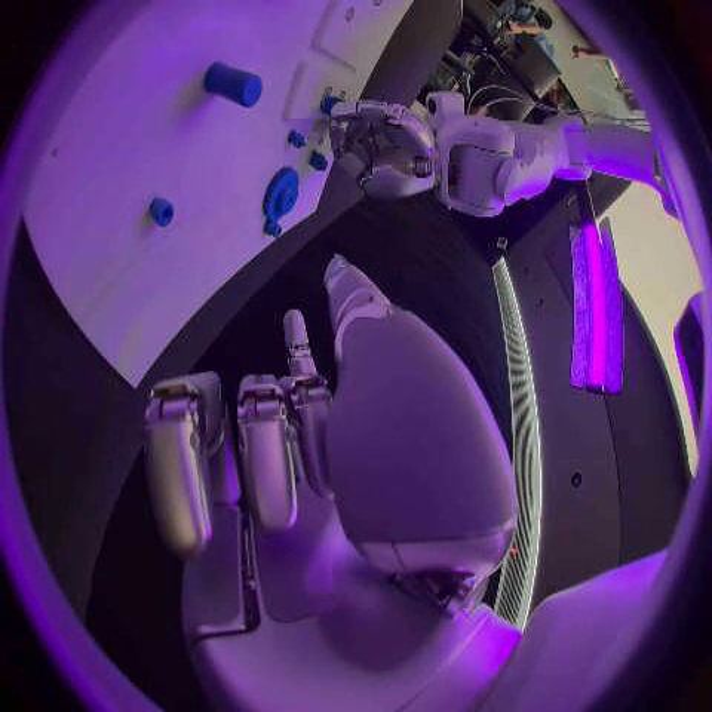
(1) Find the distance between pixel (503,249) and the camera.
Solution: 199.8 centimeters
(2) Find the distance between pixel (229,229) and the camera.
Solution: 18.0 centimeters
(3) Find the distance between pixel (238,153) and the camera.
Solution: 12.6 centimeters
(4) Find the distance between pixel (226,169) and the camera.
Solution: 12.6 centimeters
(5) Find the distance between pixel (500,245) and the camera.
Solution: 198.0 centimeters
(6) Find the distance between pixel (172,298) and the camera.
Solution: 15.0 centimeters
